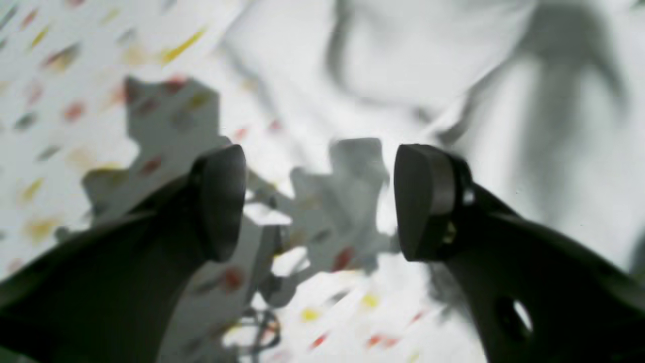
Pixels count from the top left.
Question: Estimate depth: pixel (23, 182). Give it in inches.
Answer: Depth: 5.4 inches.

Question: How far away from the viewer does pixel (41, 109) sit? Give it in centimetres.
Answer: Close to 13.4 centimetres.

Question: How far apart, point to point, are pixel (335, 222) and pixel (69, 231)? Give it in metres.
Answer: 0.143 metres or so.

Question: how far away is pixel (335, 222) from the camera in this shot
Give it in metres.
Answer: Approximately 0.158 metres.

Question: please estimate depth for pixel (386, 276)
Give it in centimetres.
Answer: Close to 16.4 centimetres.

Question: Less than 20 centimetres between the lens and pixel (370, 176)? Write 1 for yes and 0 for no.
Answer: 1

